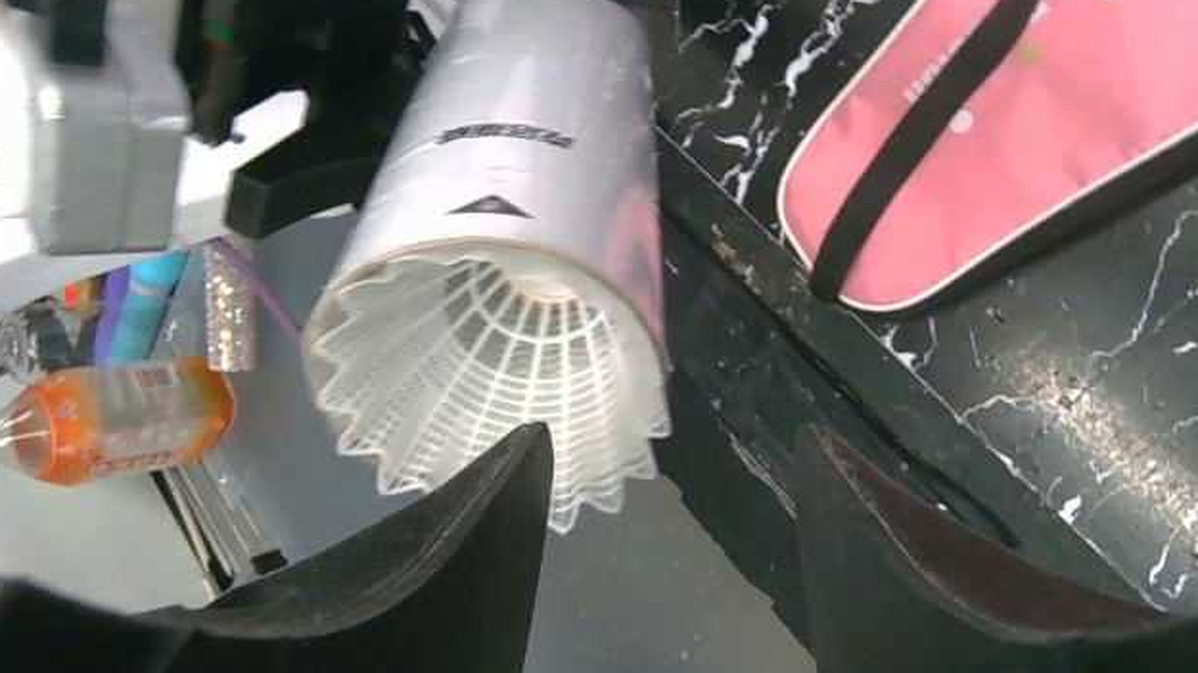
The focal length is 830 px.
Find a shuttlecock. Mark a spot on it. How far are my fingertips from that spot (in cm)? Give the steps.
Where the fingertips would meet: pixel (670, 446), depth ≈ 14.9 cm
Shuttlecock: pixel (489, 369), depth ≈ 16.9 cm
Forward = object depth - fingertip depth = 16.9 - 14.9 = 2.0 cm
Right of the fingertips ≈ -3.7 cm
Down from the fingertips ≈ -1.3 cm
Total distance = √(forward² + right² + down²) = √(2.0² + (-3.7)² + (-1.3)²) = 4.4 cm
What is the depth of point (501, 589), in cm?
10.9
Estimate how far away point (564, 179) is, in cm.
15.4
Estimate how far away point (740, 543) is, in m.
0.473
